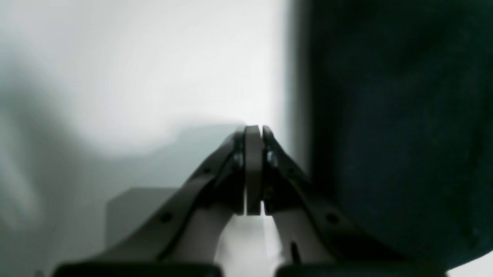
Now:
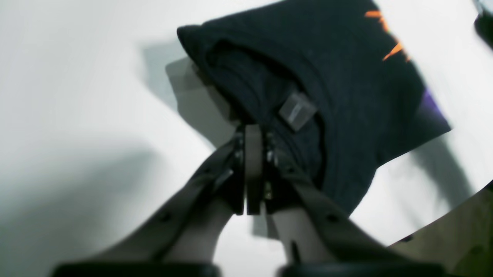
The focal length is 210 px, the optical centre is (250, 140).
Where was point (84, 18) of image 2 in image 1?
out of view
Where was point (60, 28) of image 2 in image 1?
out of view
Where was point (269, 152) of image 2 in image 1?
on the gripper
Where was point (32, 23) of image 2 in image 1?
out of view
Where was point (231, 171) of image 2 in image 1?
on the gripper
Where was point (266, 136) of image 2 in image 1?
on the gripper
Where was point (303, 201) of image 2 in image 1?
on the gripper
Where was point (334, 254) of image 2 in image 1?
on the gripper
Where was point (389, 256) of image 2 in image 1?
on the gripper
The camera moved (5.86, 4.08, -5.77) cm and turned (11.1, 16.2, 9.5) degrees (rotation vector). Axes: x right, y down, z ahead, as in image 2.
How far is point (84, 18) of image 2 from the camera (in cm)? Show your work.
In image 1: out of view, so can't triangulate
Depth ≈ 16.3 cm
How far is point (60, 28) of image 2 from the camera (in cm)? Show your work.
In image 1: out of view, so can't triangulate
Depth ≈ 15.7 cm
